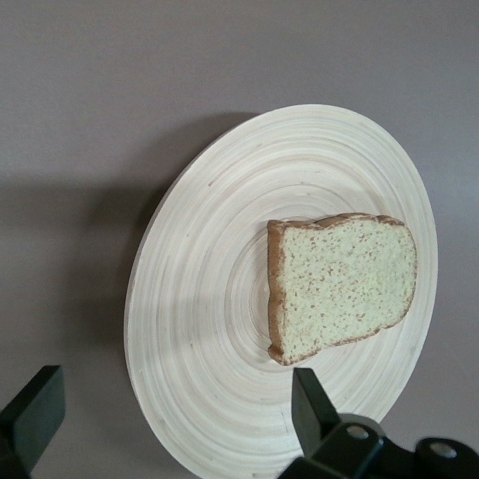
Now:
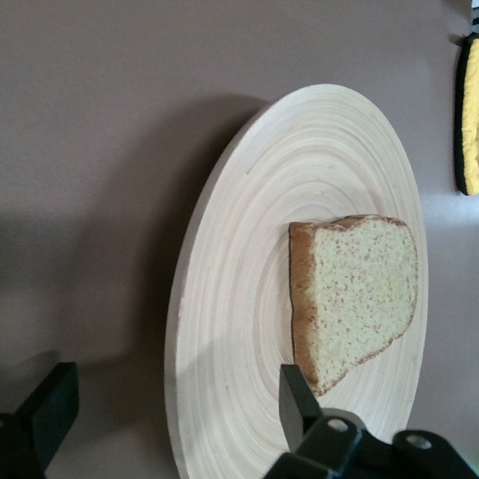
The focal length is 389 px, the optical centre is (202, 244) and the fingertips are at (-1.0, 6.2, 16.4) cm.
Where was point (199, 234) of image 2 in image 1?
[151, 234]
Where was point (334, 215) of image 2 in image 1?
[324, 213]
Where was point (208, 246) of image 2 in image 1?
[166, 241]
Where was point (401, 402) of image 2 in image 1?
[390, 386]
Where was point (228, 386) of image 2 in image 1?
[192, 344]
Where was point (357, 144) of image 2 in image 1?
[347, 150]
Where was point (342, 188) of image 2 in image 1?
[333, 189]
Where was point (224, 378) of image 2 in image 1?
[188, 338]
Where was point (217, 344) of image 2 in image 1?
[181, 313]
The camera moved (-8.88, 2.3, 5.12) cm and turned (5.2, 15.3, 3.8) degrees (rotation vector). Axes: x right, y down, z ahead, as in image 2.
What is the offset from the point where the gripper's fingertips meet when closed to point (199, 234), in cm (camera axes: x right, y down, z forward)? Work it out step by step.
In image 1: (151, 234)
Lens distortion: small
With the camera's turn undone = (151, 234) rotated by (-5.2, -15.3, -3.8) degrees = (39, 277)
Shift in x = 39 - 199 = -160 px
Pixels from centre = 39 - 202 = -163 px
Depth = (focal length × move right - pixels from centre × move ahead) / shift = (389 × (-8.88) - (-163) × 5.12) / (-160) = (-3454.32 - (-834.56)) / (-160) = -2619.76 / (-160) = 16.4 cm
Right of the camera = (x - centre x) × depth / focal length = (199 - 202) × 16.4 / 389 = -0.1 cm
Down from the camera = (y - centre y) × depth / focal length = (234 - 244) × 16.4 / 389 = -0.4 cm
Offset = (right, down, depth) - fingertips = (-0.1, -0.4, 16.4) - (-1.0, 6.2, 16.4) = (0.9, -6.6, 0.0) cm
If I closed now, would that point be between the fingertips? no
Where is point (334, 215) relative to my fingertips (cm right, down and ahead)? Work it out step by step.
In image 1: (324, 213)
Lens distortion: small
With the camera's turn undone = (324, 213) rotated by (-5.2, -15.3, -3.8) degrees = (215, 245)
Shift in x = 215 - 334 = -119 px
Pixels from centre = 215 - 202 = 13 px
Depth = (focal length × move right - pixels from centre × move ahead) / shift = (389 × (-8.88) - 13 × 5.12) / (-119) = (-3454.32 - 66.56) / (-119) = -3520.88 / (-119) = 29.6 cm
Right of the camera = (x - centre x) × depth / focal length = (334 - 202) × 29.6 / 389 = 10.0 cm
Down from the camera = (y - centre y) × depth / focal length = (215 - 244) × 29.6 / 389 = -2.2 cm
Offset = (right, down, depth) - fingertips = (10.0, -2.2, 29.6) - (-1.0, 6.2, 16.4) = (11.0, -8.4, 13.2) cm
If I closed now, would that point be between the fingertips? no
